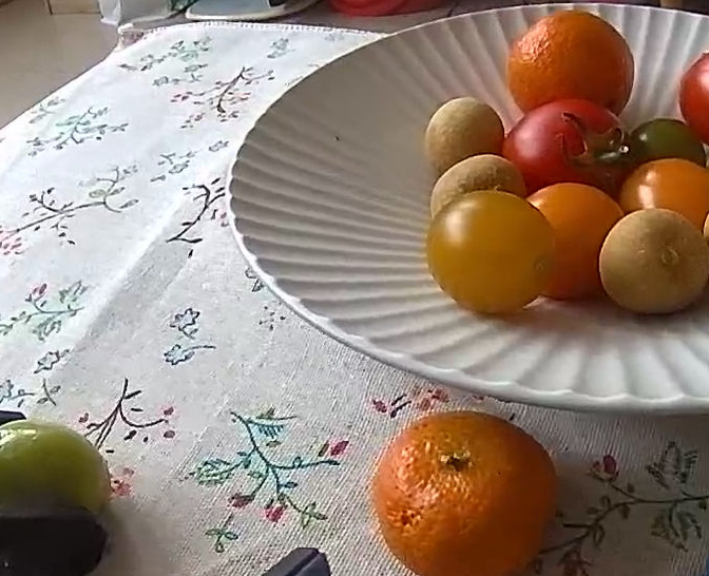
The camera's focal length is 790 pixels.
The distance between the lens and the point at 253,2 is 54.9 inches.
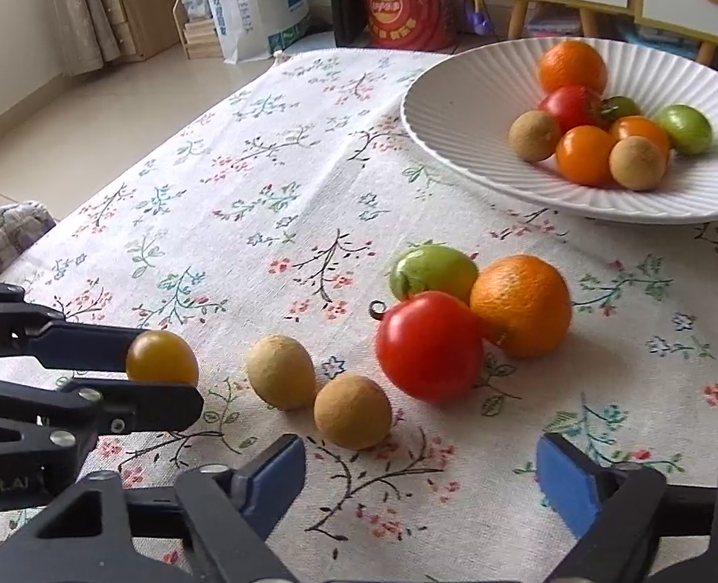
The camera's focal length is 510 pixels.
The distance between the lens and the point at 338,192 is 10.8 inches.
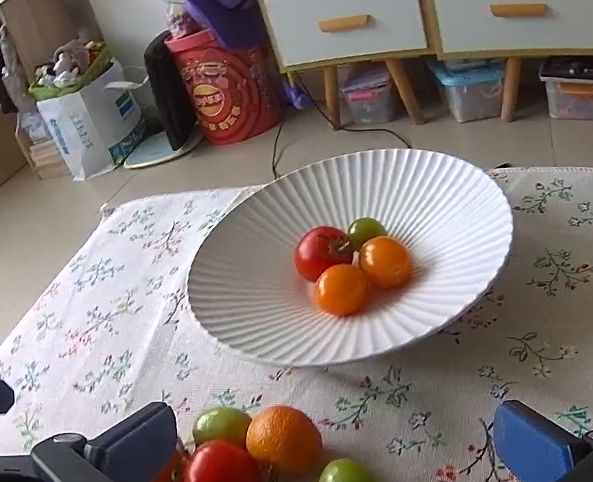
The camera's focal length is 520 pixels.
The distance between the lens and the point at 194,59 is 51.8 inches.
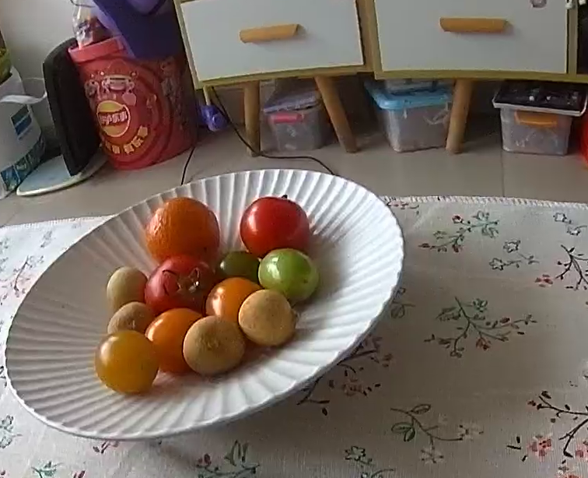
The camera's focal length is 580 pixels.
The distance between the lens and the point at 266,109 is 49.1 inches.
